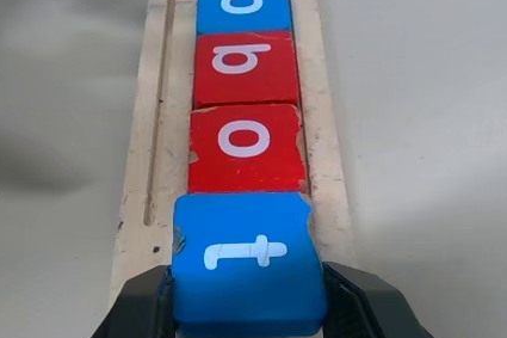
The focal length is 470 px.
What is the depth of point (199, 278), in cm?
9.3
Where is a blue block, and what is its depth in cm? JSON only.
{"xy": [235, 292], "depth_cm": 9.1}
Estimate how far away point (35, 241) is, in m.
0.137
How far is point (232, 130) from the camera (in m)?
0.129
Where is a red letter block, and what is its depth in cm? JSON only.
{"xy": [243, 147], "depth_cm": 12.6}
